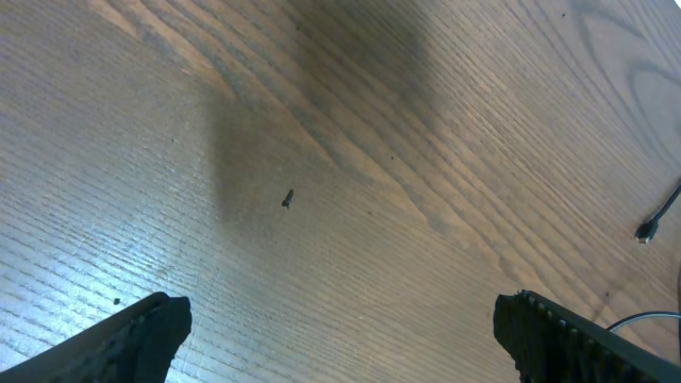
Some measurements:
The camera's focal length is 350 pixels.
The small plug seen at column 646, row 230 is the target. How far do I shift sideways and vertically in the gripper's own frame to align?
314 mm to the right; 119 mm down
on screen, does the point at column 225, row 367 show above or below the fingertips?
below
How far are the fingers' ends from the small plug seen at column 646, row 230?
407 mm
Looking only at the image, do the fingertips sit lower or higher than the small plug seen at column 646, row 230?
lower
